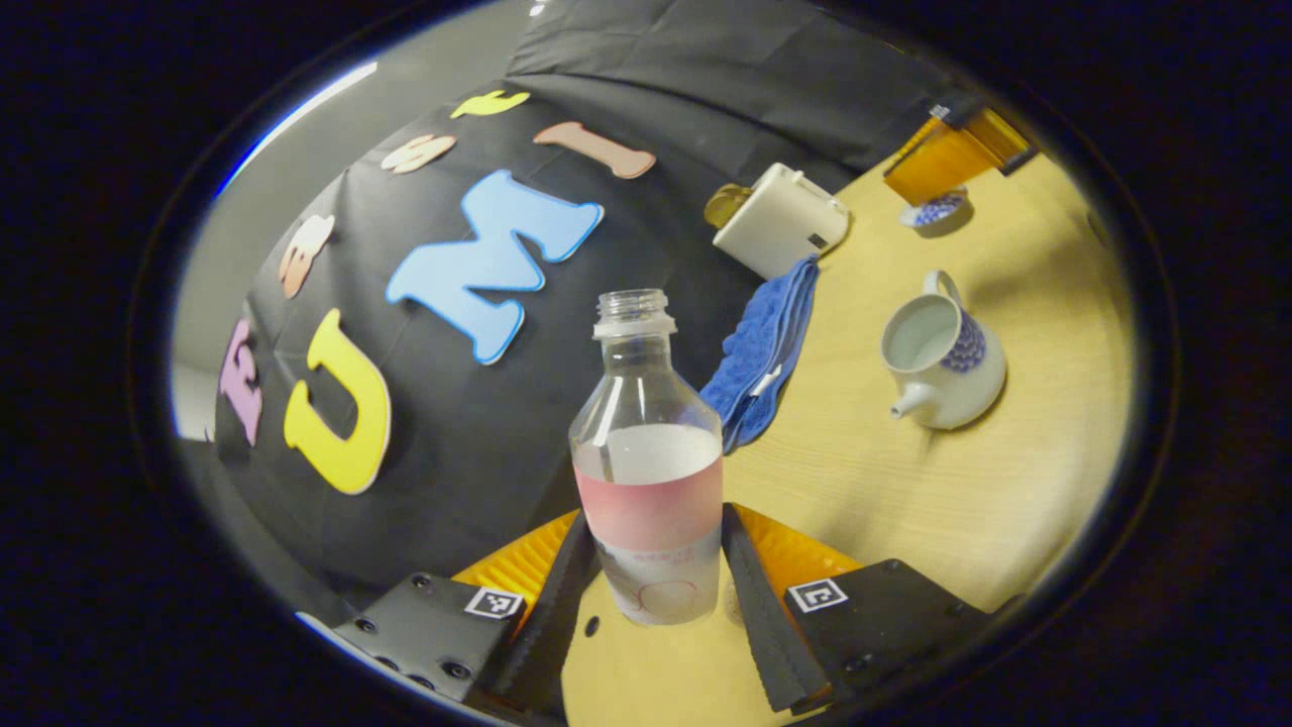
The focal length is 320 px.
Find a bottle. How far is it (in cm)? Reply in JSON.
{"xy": [648, 427], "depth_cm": 10.1}
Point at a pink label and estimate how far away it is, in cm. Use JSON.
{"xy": [643, 516], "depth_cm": 9.9}
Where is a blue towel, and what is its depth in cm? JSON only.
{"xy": [764, 344], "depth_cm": 44.2}
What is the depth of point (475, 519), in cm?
44.6
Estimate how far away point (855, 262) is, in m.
0.360
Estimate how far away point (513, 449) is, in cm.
47.7
